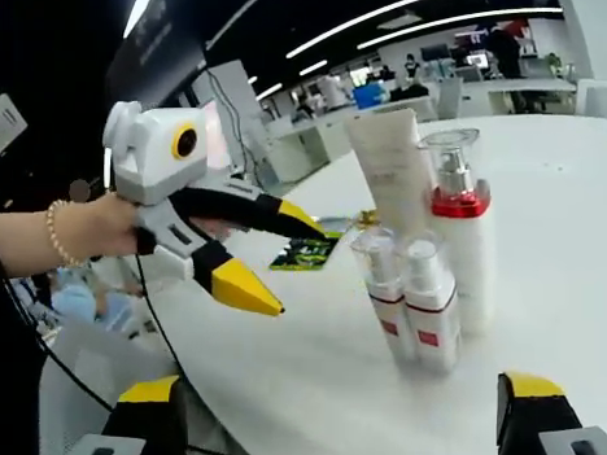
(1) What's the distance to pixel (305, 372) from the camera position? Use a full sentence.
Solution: Pixel (305, 372) lies at roughly 24.3 centimetres from the camera.
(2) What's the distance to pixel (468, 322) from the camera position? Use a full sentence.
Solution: Pixel (468, 322) lies at roughly 18.7 centimetres from the camera.
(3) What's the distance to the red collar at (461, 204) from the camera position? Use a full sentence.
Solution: The red collar at (461, 204) lies at roughly 14.8 centimetres from the camera.
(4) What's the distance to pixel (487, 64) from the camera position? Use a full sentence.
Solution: Pixel (487, 64) lies at roughly 323.6 centimetres from the camera.
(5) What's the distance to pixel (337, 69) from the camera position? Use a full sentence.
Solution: Pixel (337, 69) lies at roughly 490.0 centimetres from the camera.
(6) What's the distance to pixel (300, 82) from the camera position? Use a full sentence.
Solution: Pixel (300, 82) lies at roughly 509.0 centimetres from the camera.
